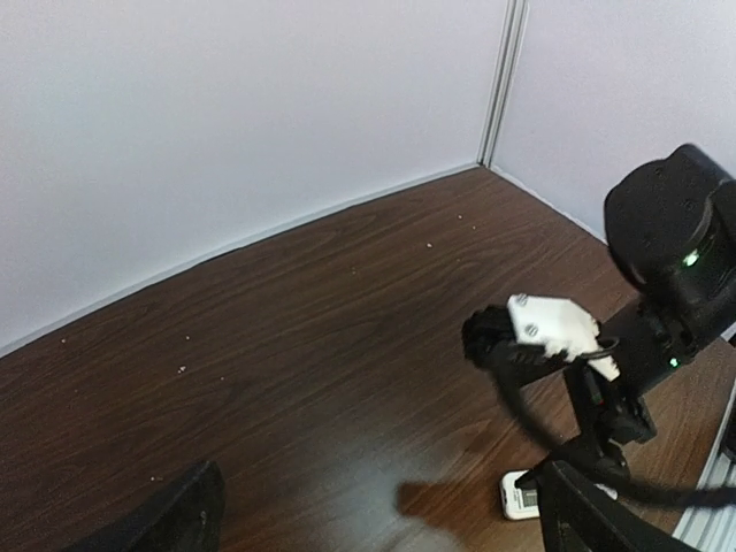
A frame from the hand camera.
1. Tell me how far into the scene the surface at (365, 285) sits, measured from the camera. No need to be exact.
Approximately 55 cm.
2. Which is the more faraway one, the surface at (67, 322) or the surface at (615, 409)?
The surface at (67, 322).
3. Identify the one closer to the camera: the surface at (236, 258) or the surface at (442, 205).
The surface at (236, 258).
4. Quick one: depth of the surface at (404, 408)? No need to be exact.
Approximately 41 cm.
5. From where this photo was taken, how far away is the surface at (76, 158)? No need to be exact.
Approximately 37 cm.
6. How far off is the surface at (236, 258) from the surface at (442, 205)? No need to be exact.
Approximately 39 cm.
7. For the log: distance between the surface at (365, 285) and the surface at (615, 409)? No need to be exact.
Approximately 40 cm.
